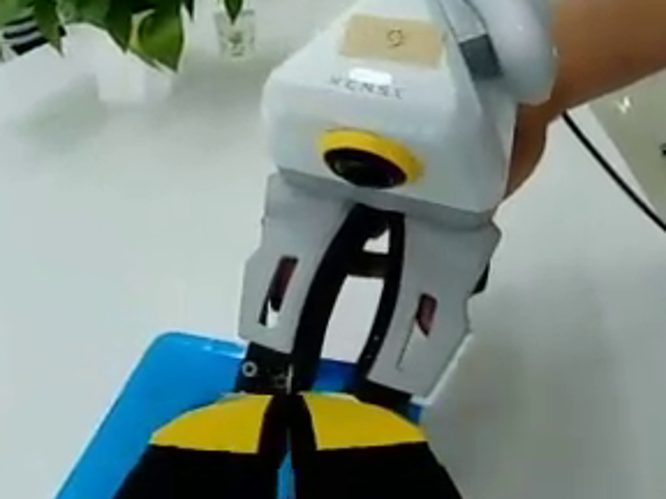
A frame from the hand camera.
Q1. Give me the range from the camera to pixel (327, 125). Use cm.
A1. 11.8 centimetres

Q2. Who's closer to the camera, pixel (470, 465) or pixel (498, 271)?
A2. pixel (470, 465)

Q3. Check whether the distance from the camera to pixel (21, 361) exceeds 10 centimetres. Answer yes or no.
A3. yes

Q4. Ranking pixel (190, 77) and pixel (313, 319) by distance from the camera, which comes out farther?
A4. pixel (190, 77)

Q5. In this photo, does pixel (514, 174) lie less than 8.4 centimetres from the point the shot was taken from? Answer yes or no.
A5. no

